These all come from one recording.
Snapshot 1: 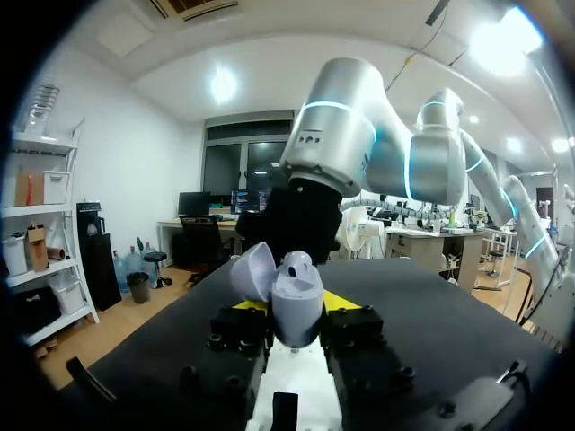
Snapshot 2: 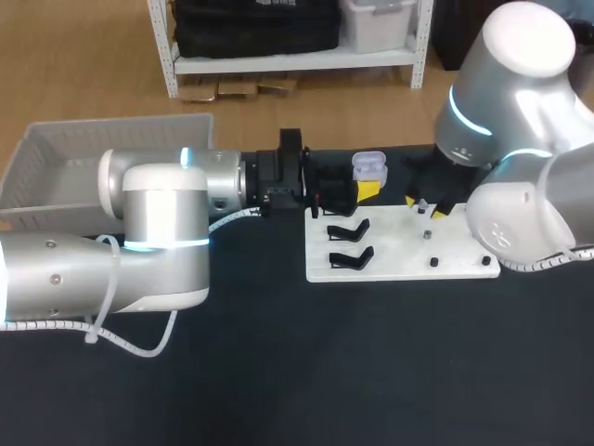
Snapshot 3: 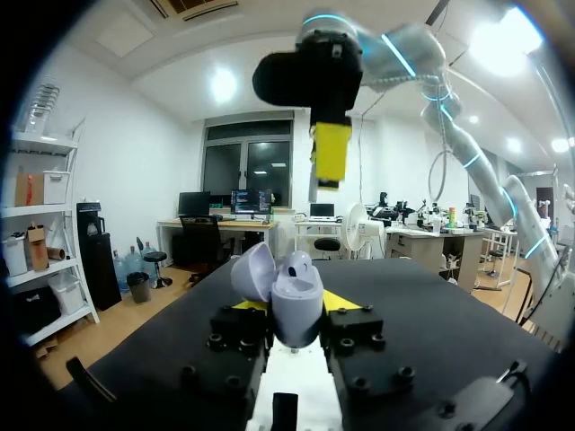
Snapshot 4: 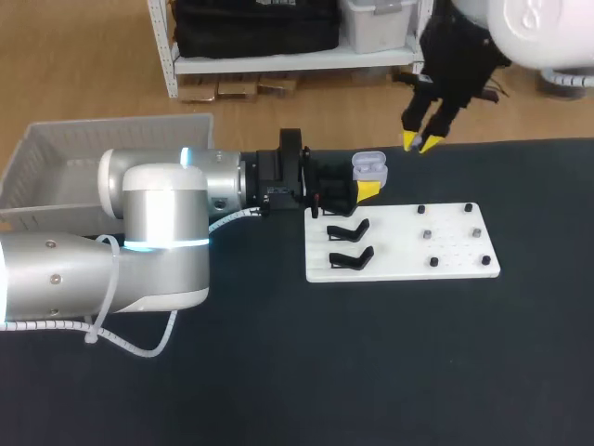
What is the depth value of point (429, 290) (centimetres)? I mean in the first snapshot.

35.5

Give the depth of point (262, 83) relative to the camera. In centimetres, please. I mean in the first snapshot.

197.1

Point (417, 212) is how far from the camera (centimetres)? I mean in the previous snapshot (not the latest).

233.2

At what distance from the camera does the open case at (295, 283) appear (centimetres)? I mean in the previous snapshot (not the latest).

9.0

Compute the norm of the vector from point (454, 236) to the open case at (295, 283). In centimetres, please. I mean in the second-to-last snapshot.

188.4

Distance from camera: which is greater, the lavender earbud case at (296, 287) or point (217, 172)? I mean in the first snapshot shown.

point (217, 172)

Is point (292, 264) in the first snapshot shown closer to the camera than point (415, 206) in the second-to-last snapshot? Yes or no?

yes

